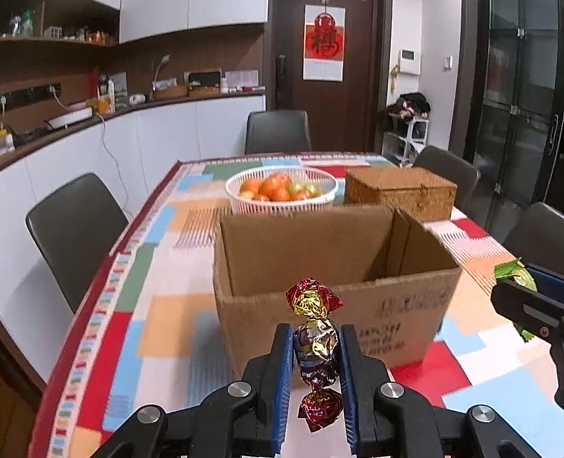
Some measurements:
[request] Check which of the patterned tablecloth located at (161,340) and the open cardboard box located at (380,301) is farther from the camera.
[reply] The patterned tablecloth, I'd say.
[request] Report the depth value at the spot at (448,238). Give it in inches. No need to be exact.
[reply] Roughly 24 in.
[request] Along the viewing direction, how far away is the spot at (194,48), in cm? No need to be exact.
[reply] The depth is 188 cm.
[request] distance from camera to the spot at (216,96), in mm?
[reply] Its depth is about 1839 mm.
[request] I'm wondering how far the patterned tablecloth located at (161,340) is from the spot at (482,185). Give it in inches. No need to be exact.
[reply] Roughly 80 in.
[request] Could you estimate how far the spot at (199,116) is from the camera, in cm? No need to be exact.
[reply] Maybe 188 cm.
